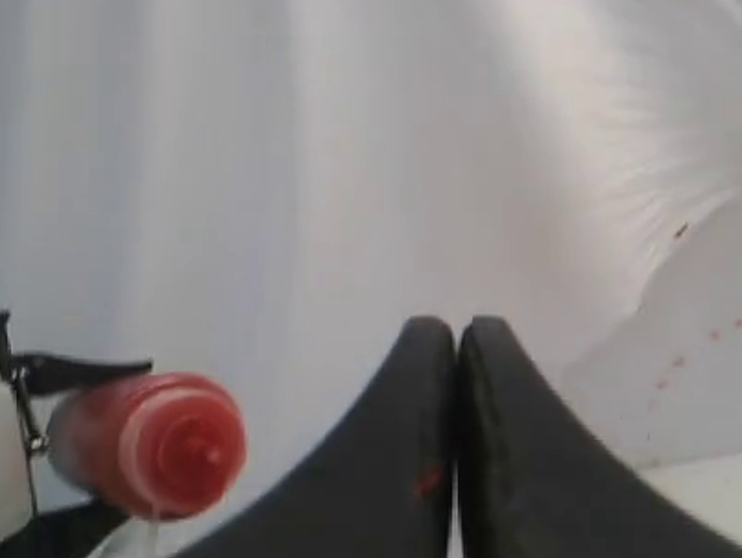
(1) Distance of the bottle at (155, 444) from the gripper fingertips?
Solution: roughly 37.0 cm
